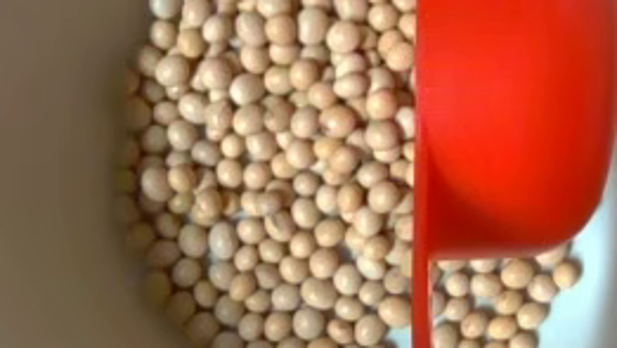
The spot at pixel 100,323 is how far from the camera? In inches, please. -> around 6.7 inches
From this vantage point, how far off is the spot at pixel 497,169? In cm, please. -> around 10.4 centimeters
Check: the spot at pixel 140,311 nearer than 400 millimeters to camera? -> yes
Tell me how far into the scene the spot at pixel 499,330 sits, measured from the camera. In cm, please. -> around 17.5 centimeters
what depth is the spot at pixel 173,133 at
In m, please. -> around 0.179 meters
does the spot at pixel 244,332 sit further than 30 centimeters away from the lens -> no
